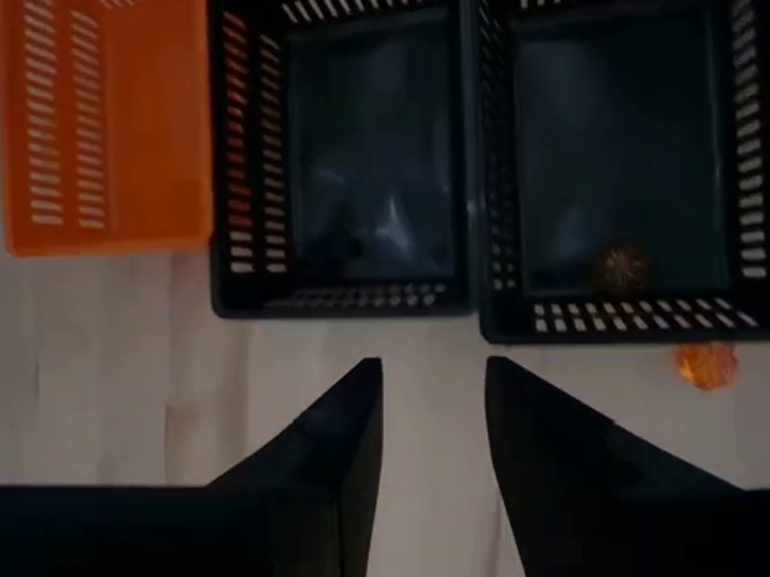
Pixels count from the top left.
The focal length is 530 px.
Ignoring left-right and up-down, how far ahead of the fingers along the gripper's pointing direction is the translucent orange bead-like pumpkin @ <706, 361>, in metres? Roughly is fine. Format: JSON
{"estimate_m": 0.09}
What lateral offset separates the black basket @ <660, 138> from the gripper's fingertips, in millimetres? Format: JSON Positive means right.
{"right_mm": 107}
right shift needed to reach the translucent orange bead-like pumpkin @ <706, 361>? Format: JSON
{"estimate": true}
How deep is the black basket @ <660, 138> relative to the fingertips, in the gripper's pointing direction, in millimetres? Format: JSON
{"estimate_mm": 133}
